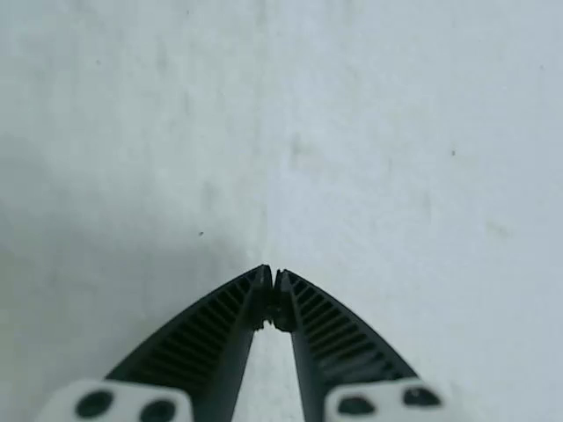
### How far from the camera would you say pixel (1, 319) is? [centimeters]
Depth: 11.6 cm.

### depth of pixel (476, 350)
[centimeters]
It's roughly 18.2 cm from the lens.

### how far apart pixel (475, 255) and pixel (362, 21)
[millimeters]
Approximately 115 mm.

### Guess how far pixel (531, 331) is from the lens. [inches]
Looks like 7.7 in.

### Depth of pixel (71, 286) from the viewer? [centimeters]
It's about 12.3 cm away.

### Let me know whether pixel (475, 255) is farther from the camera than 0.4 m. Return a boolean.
False

